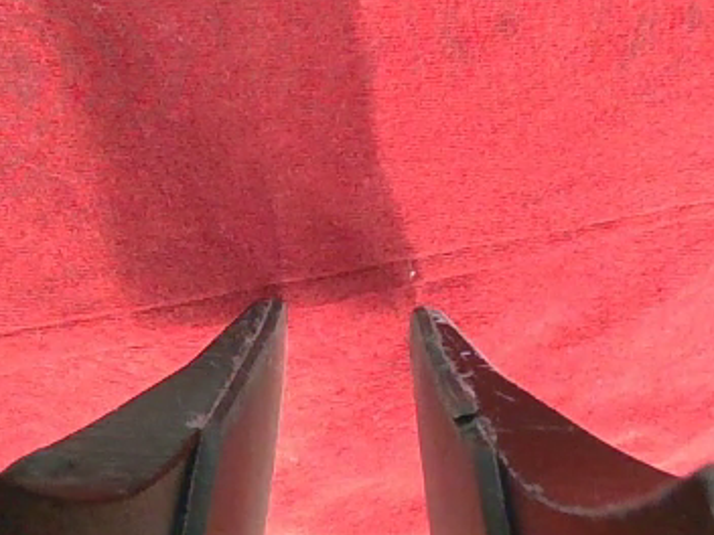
Question: I want the one farther from the camera, the surface at (459, 173) or the surface at (404, 519).
Answer: The surface at (404, 519)

Question: Length of the straight line joining the surface at (15, 325) and the surface at (678, 134)?
Answer: ~5.0 inches

Question: I want to know how far the surface at (678, 134) is from the camera.
Answer: ~5.5 inches

Question: How big is the depth gap between the surface at (471, 199) and the surface at (708, 519)?
Answer: ~4.2 inches

Question: Say the depth of the surface at (15, 325).
Answer: ~5.8 inches

